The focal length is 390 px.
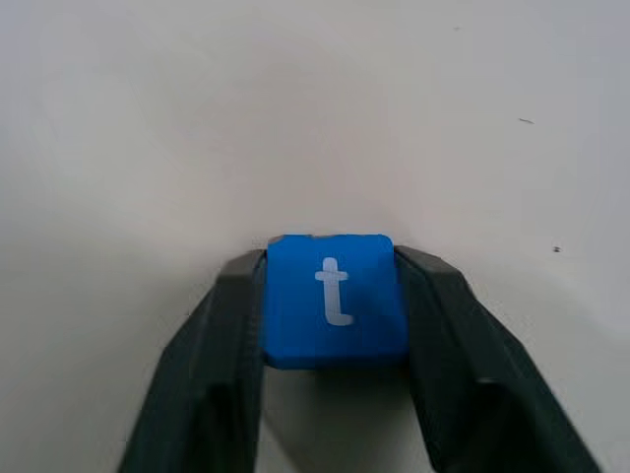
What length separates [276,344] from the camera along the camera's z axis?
0.273ft

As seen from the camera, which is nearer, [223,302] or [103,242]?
[223,302]

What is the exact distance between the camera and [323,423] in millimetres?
89

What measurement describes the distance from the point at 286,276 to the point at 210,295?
0.084 feet

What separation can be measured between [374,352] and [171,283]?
57 mm

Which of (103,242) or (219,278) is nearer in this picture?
(219,278)

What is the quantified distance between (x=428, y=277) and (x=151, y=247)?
0.246ft

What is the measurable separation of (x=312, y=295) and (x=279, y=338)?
0.013 meters

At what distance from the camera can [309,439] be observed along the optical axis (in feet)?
0.285

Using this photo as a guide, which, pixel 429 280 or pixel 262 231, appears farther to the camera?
pixel 262 231

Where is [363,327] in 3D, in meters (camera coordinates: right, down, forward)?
(0.012, 0.020, 0.086)

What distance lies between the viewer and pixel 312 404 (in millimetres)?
92

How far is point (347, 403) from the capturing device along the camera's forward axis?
9.3 cm

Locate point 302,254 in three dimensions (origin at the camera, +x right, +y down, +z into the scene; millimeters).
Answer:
(-2, 5, 98)

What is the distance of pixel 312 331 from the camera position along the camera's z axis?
0.086 metres

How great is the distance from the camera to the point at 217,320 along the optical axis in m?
0.067

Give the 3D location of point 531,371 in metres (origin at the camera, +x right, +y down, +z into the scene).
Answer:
(0.036, 0.022, 0.062)

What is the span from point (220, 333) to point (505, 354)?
4.7 cm

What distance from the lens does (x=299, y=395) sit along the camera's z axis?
3.67 inches

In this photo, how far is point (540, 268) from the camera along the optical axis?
108mm

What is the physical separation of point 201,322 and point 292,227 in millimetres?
52
